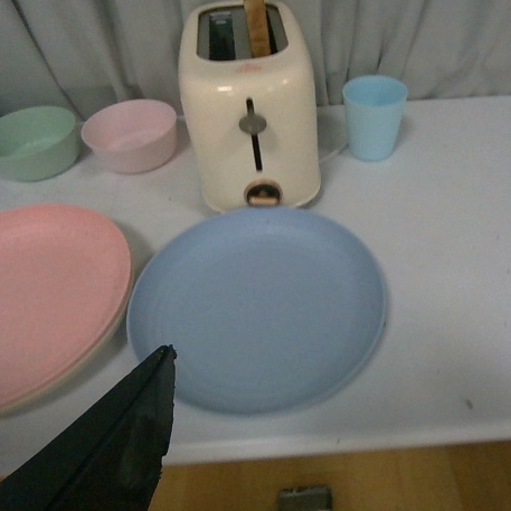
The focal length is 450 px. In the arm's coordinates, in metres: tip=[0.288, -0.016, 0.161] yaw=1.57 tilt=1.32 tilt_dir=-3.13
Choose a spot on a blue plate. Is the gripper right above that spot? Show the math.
Blue plate: pixel (257, 305)
Where the gripper would land: below the picture
Offset right in the picture: about -0.060 m
Offset up in the picture: about 0.202 m
Picture right, in the arm's axes = (cos(yaw), sin(yaw)) = (cos(1.57), sin(1.57)) = (0.001, 1.000)
Picture up, in the arm's axes = (-sin(yaw), cos(yaw)) = (-1.000, 0.001)
Move = offset right * picture right + offset up * picture up = -0.060 * (0.001, 1.000) + 0.202 * (-1.000, 0.001) = (-0.202, -0.060) m
Goal = tip + move = (0.288, -0.016) + (-0.202, -0.060) = (0.086, -0.076) m
Length of the move = sqrt((-0.202)^2 + (-0.060)^2) = 0.211 m
Lined up (within 0.02 m)? 0.211 >= 0.02, so no
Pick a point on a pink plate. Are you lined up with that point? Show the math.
Pink plate: pixel (21, 299)
Where the gripper would land: below the picture
Offset right in the picture: about -0.290 m
Offset up in the picture: about 0.212 m
Picture right, in the arm's axes = (cos(yaw), sin(yaw)) = (cos(1.57), sin(1.57)) = (0.001, 1.000)
Picture up, in the arm's axes = (-sin(yaw), cos(yaw)) = (-1.000, 0.001)
Move = offset right * picture right + offset up * picture up = -0.290 * (0.001, 1.000) + 0.212 * (-1.000, 0.001) = (-0.212, -0.290) m
Goal = tip + move = (0.288, -0.016) + (-0.212, -0.290) = (0.076, -0.306) m
Length of the move = sqrt((-0.212)^2 + (-0.290)^2) = 0.359 m
Lined up (within 0.02 m)? 0.359 >= 0.02, so no
